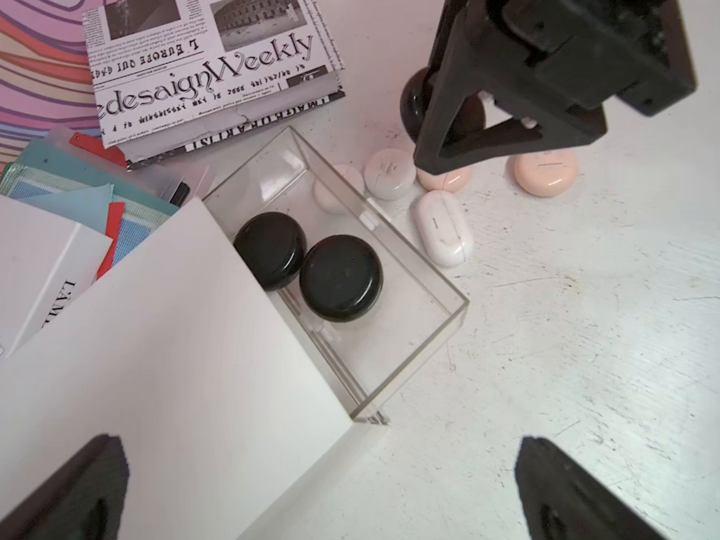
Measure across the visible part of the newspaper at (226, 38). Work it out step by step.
Actual size ≈ 24.7 cm
Edges: (93, 80), (317, 10)
Size in the image = sqrt((317 - 93)^2 + (80 - 10)^2) = 235 px
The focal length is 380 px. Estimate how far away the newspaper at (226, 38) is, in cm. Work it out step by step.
Distance from the camera = focal length * actual size / size in the image = 380 * 24.7 / 235 = 39.9 cm
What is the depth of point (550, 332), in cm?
28.8
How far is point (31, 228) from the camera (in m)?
0.342
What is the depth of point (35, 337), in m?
0.218
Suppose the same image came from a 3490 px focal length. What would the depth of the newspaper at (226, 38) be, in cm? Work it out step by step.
Distance from the camera = focal length * actual size / size in the image = 3490 * 24.7 / 235 = 366.8 cm
